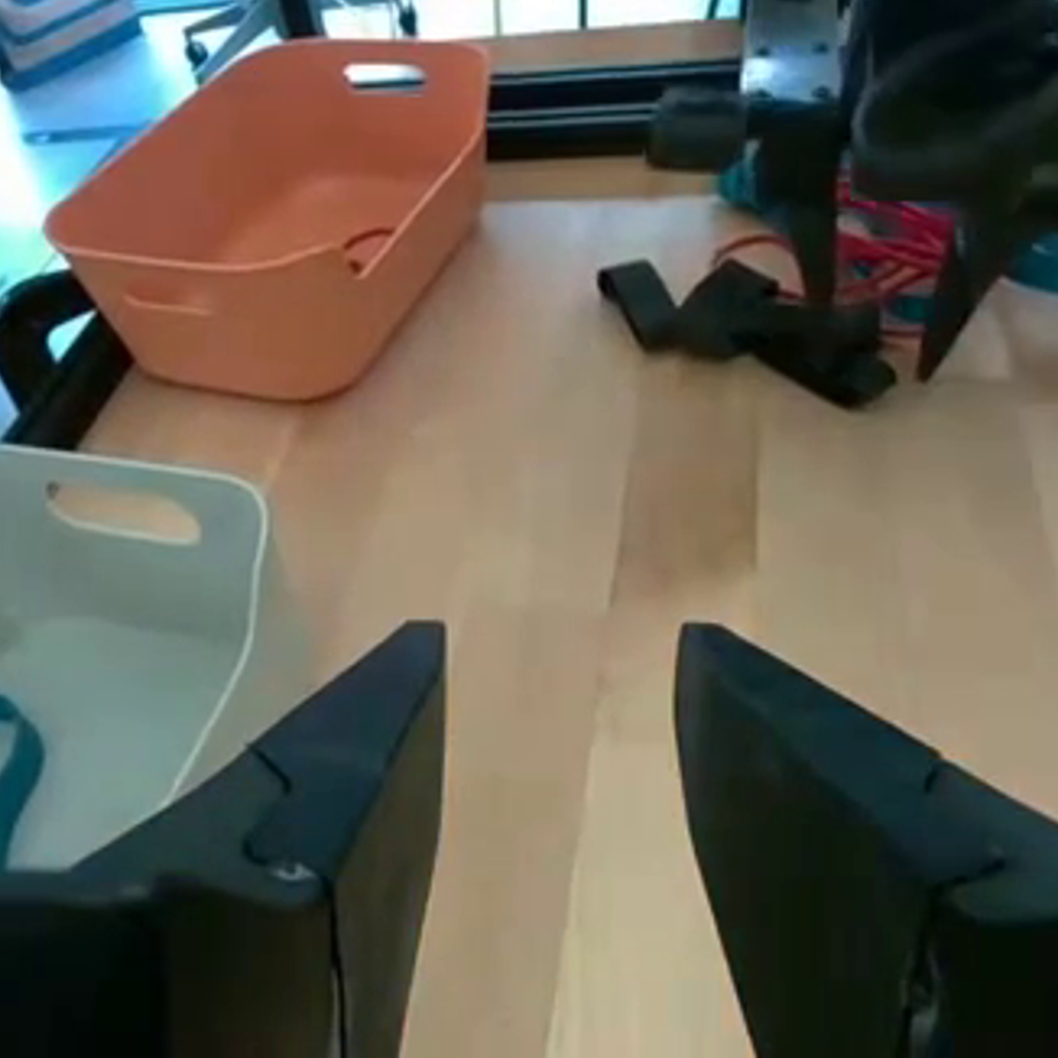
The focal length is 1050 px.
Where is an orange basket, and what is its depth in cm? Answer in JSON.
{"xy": [270, 225], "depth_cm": 55.9}
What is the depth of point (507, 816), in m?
0.297
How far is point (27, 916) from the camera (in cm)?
3.4
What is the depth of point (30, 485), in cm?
33.6
